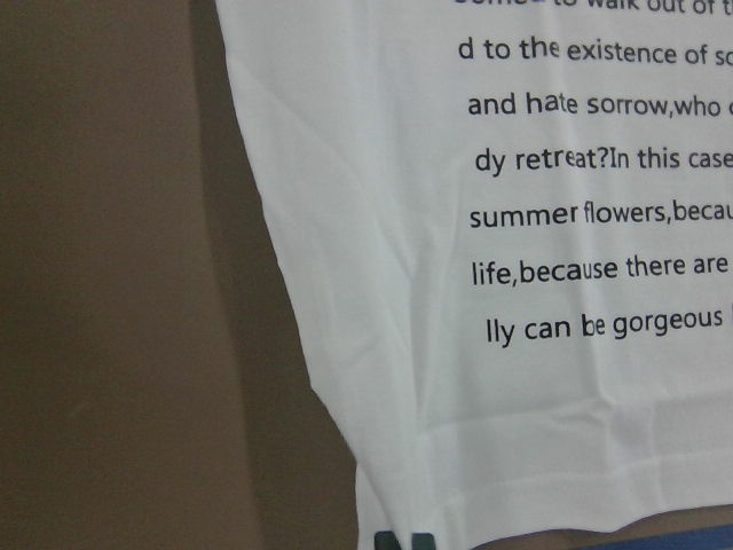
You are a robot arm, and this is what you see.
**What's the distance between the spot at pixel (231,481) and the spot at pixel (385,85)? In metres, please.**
Approximately 0.160 metres

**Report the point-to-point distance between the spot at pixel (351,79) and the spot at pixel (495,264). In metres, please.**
Approximately 0.090 metres

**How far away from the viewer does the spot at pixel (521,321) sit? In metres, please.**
Approximately 0.214 metres

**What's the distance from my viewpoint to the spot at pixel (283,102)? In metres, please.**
Approximately 0.190 metres

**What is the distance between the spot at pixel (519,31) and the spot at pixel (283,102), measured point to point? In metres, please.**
Approximately 0.103 metres

